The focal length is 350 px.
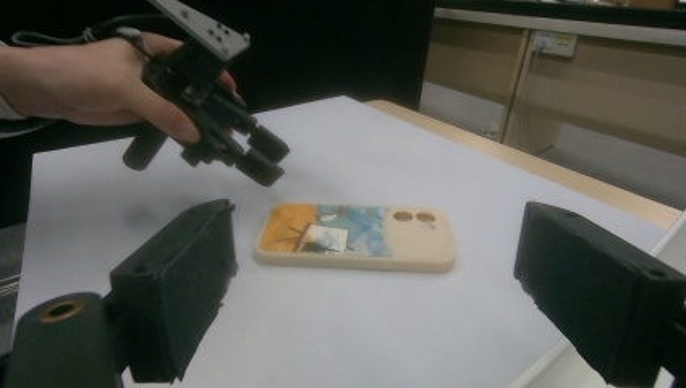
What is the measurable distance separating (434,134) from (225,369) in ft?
1.45

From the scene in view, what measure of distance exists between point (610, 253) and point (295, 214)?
28.6cm

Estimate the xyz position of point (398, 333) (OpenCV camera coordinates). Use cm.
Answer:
(3.8, 9.4, 23.7)

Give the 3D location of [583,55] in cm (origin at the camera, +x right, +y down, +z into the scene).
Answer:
(96.1, -55.5, 139.2)

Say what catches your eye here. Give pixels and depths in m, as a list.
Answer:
- phone case (356,235): 0.310 m

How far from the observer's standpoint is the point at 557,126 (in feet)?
6.60

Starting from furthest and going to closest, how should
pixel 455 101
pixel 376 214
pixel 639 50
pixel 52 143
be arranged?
pixel 455 101 > pixel 639 50 > pixel 52 143 > pixel 376 214

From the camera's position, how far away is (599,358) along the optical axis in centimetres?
7.0

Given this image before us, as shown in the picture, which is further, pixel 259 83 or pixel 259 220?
pixel 259 83

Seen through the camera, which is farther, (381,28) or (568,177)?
(381,28)

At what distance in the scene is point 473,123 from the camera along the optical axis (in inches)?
94.57

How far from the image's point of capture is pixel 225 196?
38.7 centimetres

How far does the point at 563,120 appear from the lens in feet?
5.04

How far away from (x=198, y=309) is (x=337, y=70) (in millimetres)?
1545

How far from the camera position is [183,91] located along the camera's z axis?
0.944 feet

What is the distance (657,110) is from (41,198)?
1.75 m

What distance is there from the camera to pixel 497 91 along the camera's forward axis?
172.3 cm

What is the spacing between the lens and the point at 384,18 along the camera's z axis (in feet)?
4.77
